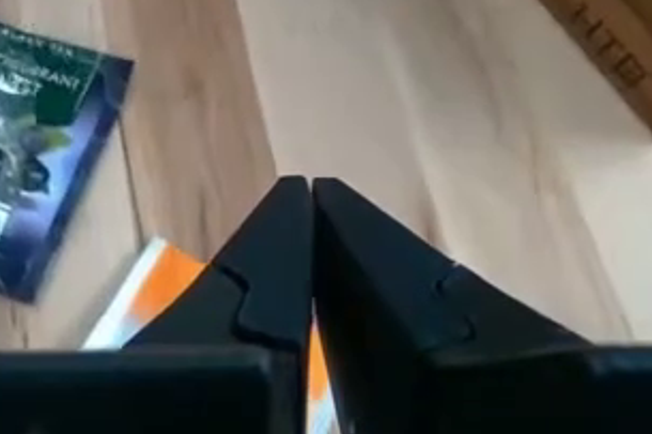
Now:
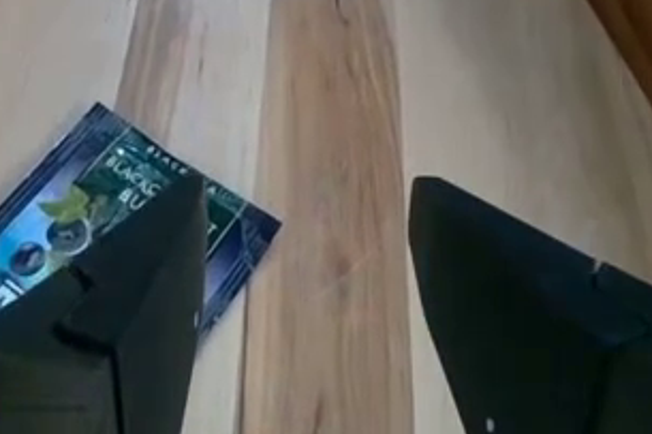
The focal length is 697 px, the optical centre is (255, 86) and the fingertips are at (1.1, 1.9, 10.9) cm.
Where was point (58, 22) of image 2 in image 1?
out of view
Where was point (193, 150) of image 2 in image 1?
[43, 21]
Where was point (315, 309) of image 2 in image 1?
[179, 119]
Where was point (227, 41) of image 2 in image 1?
out of view
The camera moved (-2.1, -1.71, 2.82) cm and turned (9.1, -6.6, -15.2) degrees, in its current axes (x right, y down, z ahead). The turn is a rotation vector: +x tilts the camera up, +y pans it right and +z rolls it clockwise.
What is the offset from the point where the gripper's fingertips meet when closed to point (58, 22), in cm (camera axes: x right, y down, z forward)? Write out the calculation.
Same point in image 1: out of view, so can't triangulate
Depth ~ 22.4 cm
Right of the camera = (x - centre x) * depth / focal length = (58 - 255) * 22.4 / 697 = -6.3 cm
Down from the camera = (y - centre y) * depth / focal length = (22 - 86) * 22.4 / 697 = -2.1 cm
Offset = (right, down, depth) - fingertips = (-6.3, -2.1, 22.4) - (1.1, 1.9, 10.9) = (-7.4, -4.0, 11.5) cm
Would closing now pinch that exact spot? no
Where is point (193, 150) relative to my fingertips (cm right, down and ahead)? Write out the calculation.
Same point in image 1: (43, 21)
Lens distortion: small
Without the rotation = (43, 21) rotated by (-9.1, 6.6, 15.2) degrees = (138, 90)
Parallax in y = 90 - 150 = -60 px
Pixels from centre = 90 - 86 = 4 px
Depth = (focal length * move down - pixels from centre * move ahead) / parallax = (697 * (-1.71) - 4 * 2.82) / (-60) = (-1191.87 - 11.28) / (-60) = -1203.15 / (-60) = 20.1 cm
Right of the camera = (x - centre x) * depth / focal length = (193 - 255) * 20.1 / 697 = -1.8 cm
Down from the camera = (y - centre y) * depth / focal length = (150 - 86) * 20.1 / 697 = 1.8 cm
Offset = (right, down, depth) - fingertips = (-1.8, 1.8, 20.1) - (1.1, 1.9, 10.9) = (-2.9, -0.1, 9.2) cm
Would closing now pinch that exact spot? no
